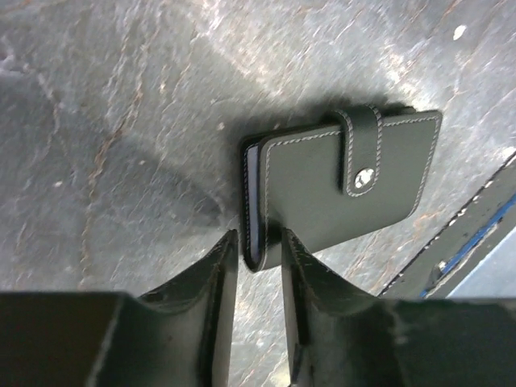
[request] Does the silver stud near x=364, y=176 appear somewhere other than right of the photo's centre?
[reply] No
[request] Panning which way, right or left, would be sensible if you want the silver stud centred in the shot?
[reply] Right
